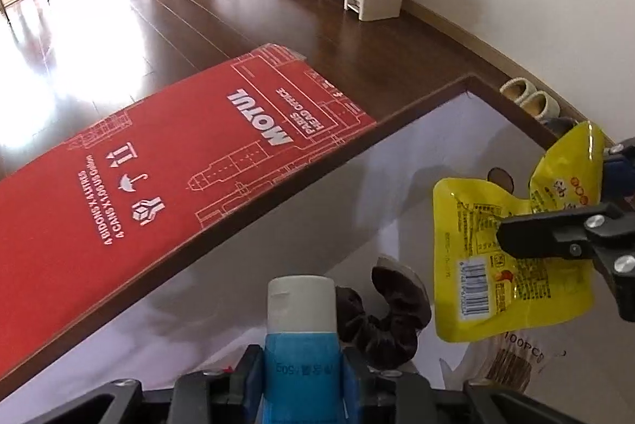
[request] With one ping from a sonar on the camera, would it pick up the echo off the white cap located at (301, 304) after the one off the dark scrunchie?
[reply] no
[request] Scanning sideways across the image, starting from which edge, right or left, would the yellow pouch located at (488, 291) turn up later?
[reply] left
[request] If a printed copy of the photo were rotated by 180 degrees twice, where would the yellow pouch be, left or right?
[reply] right
